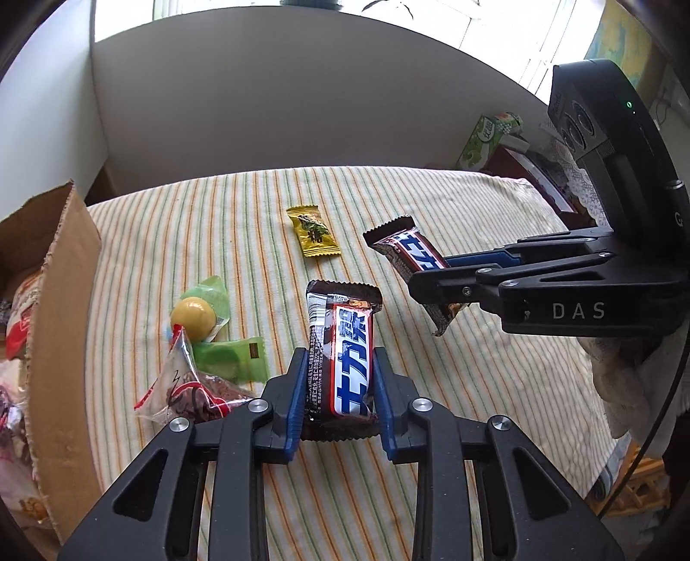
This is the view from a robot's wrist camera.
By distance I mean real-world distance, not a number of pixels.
Query: Next, the distance between the spot at pixel (254,416) and the spot at pixel (313,179).
Result: 0.214 m.
Query: Is the spot at pixel (140,331) farther from the camera than the spot at pixel (243,197), or is it the other way around?
Result: The spot at pixel (243,197).
Query: From the camera, how far is the spot at pixel (313,179)?
Result: 0.234 m.
Query: Check: the spot at pixel (226,278) nearer than 0.3 m to camera? Return a boolean.
Result: True
Query: Could you tell me how far apart the spot at pixel (459,392) and the spot at pixel (173,167) really are?
Result: 0.739 m.
Query: Give me the depth of the spot at pixel (173,167).
Result: 0.533 m.
Query: The spot at pixel (459,392): less than 0.081 m from camera? Return a boolean.
Result: False
Query: At what distance from the camera does the spot at pixel (254,416) appear?
Result: 0.072 m.
